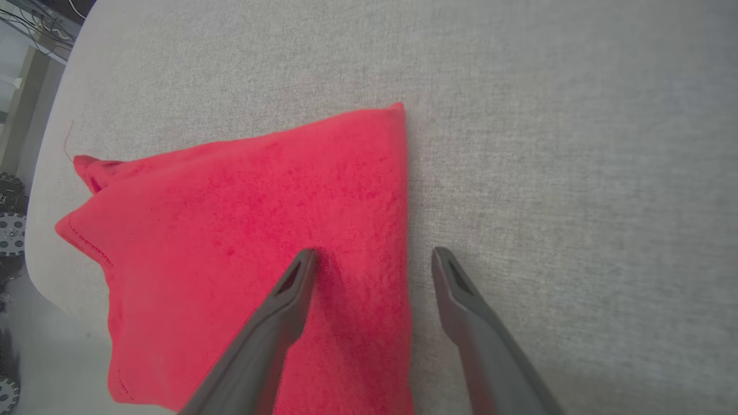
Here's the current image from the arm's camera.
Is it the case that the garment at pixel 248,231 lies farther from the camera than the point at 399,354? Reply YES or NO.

YES

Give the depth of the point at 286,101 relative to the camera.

I'd estimate 6.2 inches.

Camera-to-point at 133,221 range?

6.5 inches.

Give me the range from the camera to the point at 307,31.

It's 6.3 inches away.

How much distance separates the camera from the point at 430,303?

About 4.4 inches.

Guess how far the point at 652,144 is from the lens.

3.3 inches from the camera.

